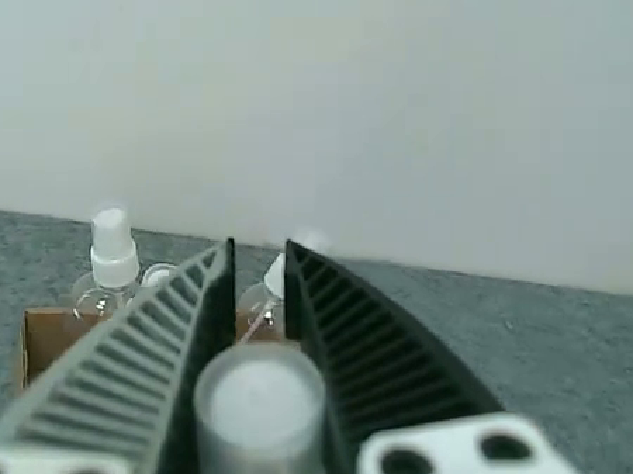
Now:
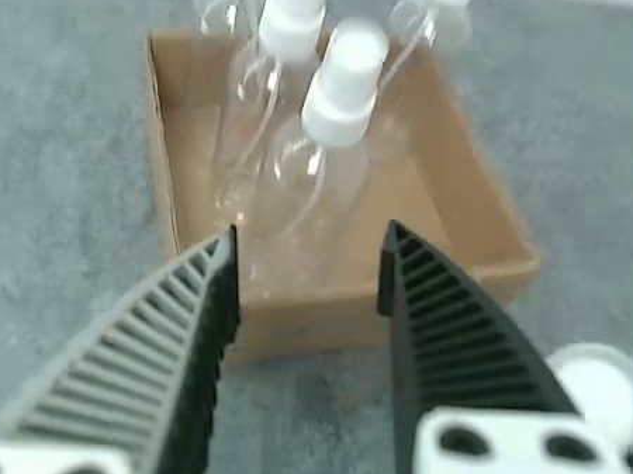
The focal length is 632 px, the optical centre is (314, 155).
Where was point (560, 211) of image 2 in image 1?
hidden
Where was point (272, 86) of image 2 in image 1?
hidden
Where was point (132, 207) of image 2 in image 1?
out of view
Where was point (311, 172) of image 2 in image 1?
hidden
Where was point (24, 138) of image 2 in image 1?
out of view
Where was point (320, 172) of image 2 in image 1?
hidden
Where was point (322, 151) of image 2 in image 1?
hidden
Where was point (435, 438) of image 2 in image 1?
on the gripper
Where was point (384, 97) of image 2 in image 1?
hidden
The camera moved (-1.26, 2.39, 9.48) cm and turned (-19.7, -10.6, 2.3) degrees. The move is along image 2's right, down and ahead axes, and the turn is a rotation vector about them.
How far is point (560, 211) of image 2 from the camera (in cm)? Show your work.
In image 1: hidden, so can't triangulate
Depth ~ 40.7 cm
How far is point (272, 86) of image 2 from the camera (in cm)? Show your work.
In image 1: hidden, so can't triangulate
Depth ~ 28.0 cm
